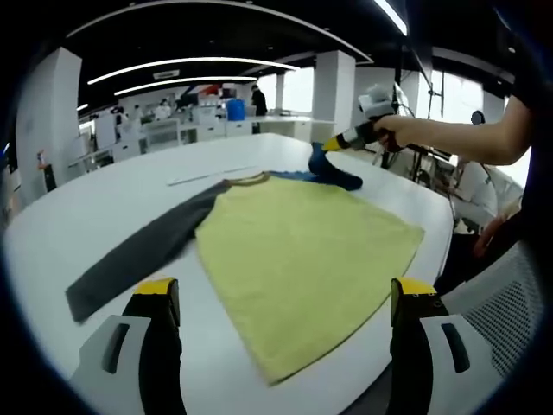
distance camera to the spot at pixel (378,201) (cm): 42.3
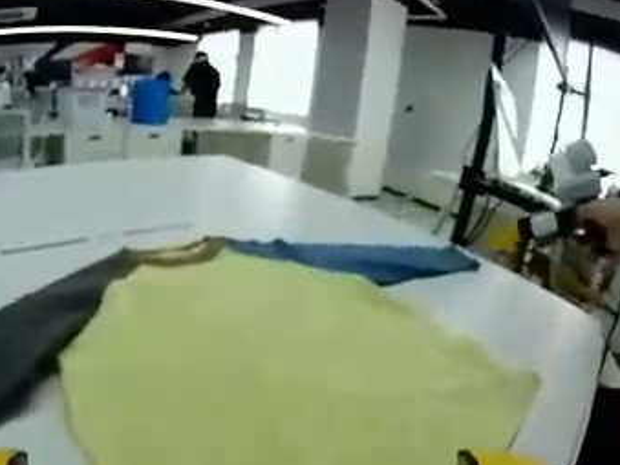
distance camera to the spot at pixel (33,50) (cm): 476.7
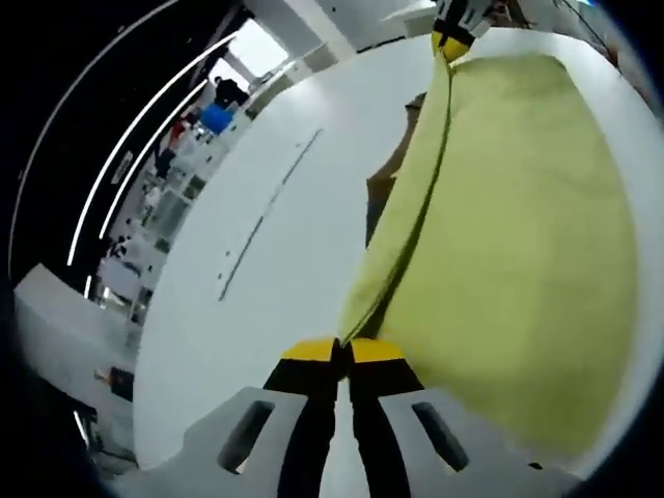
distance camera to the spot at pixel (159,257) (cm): 150.5
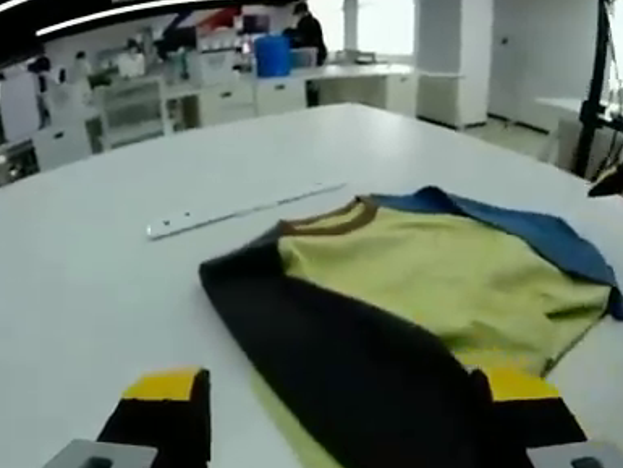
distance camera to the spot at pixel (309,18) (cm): 396.1
